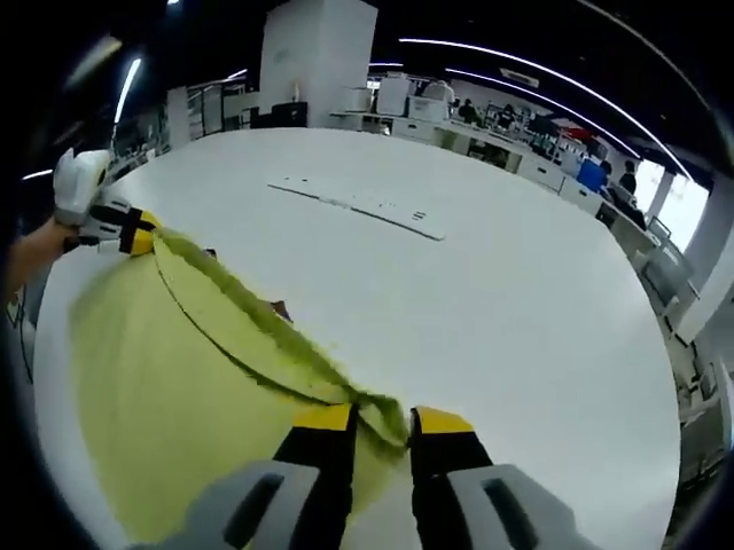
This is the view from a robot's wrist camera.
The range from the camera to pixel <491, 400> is 13 centimeters.
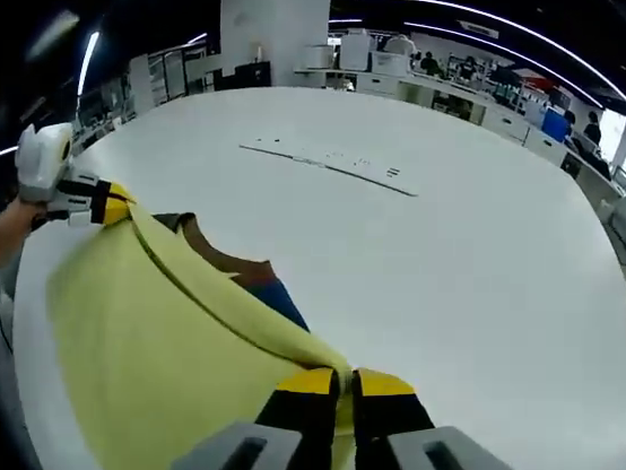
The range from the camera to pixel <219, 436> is 5 centimeters.
